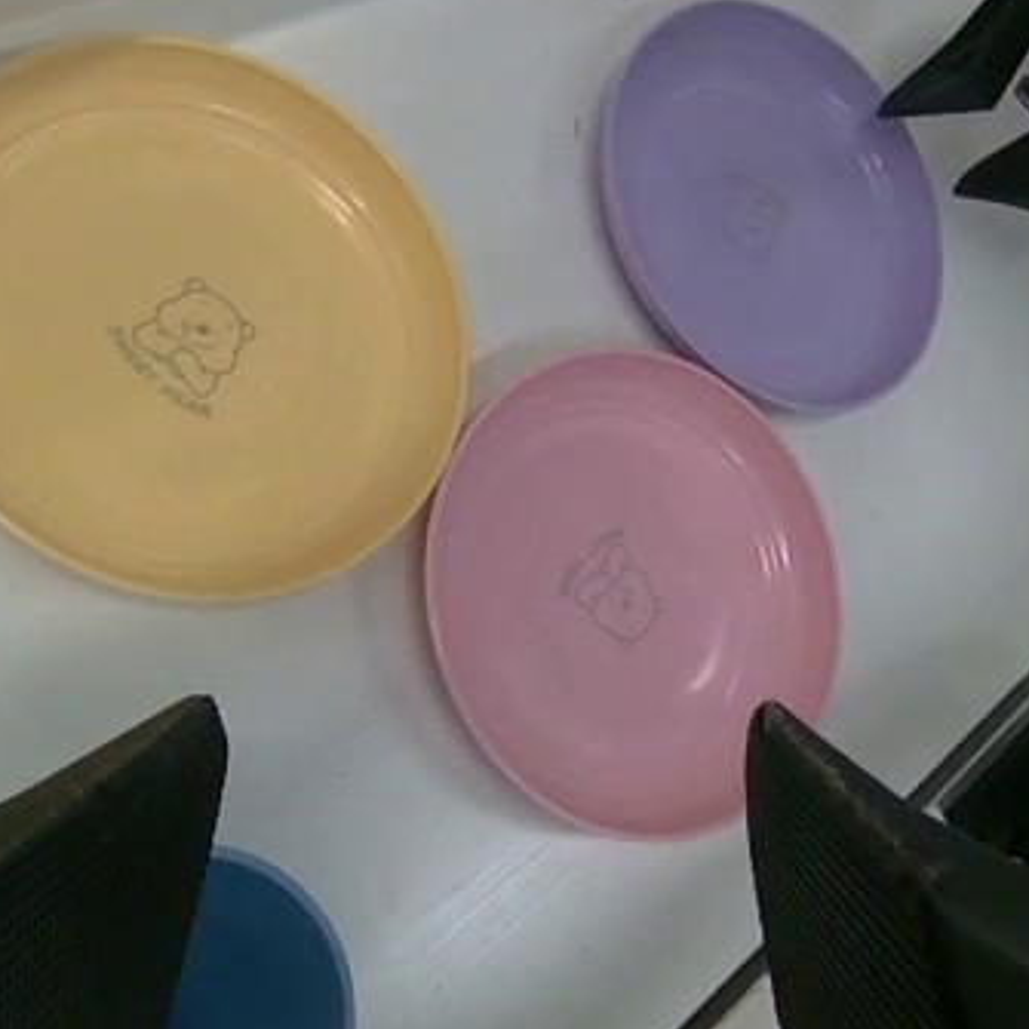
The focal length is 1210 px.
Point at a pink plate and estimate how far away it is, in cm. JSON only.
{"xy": [631, 572], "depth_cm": 50.2}
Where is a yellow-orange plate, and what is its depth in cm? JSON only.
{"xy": [179, 348], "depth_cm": 42.2}
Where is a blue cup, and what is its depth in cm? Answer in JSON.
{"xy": [262, 1015], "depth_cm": 31.0}
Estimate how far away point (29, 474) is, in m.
0.390
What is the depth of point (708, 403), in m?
0.526
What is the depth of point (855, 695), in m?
0.555
